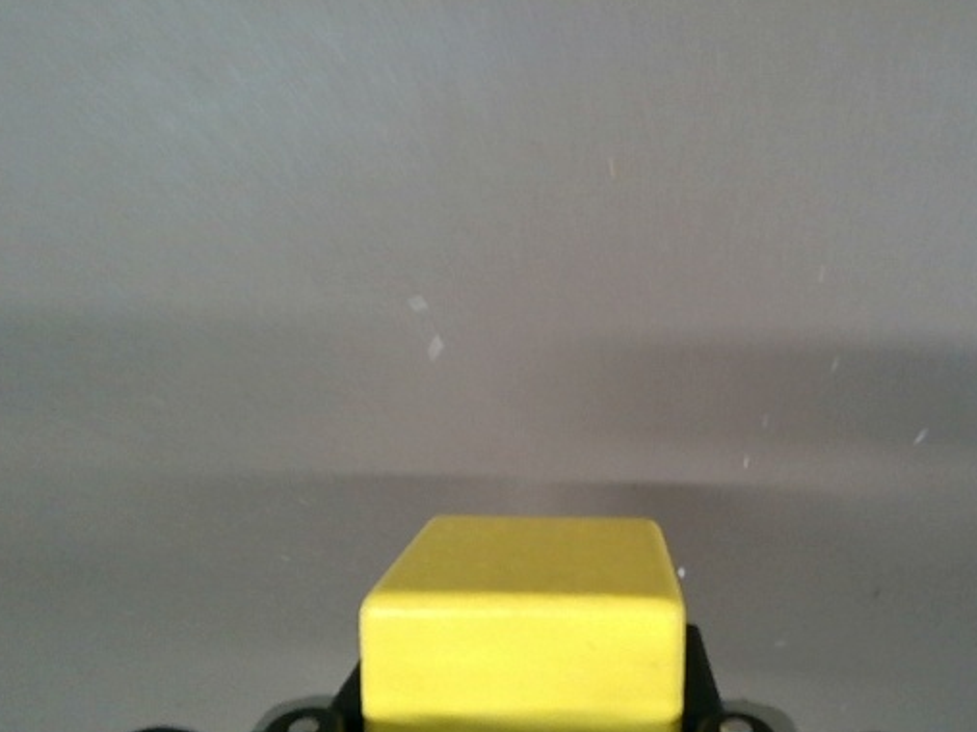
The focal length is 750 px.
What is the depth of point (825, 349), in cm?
22.0
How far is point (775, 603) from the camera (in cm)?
23.9
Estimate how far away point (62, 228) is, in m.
0.215
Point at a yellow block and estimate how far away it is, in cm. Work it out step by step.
Position in the image: (523, 640)
Opposite edges: (363, 684), (681, 684)
Apparent size = 681 - 363 = 318 px
Physical size: about 5.0 cm
Depth = focal length * physical size / apparent size = 750 * 5.0 / 318 = 11.8 cm
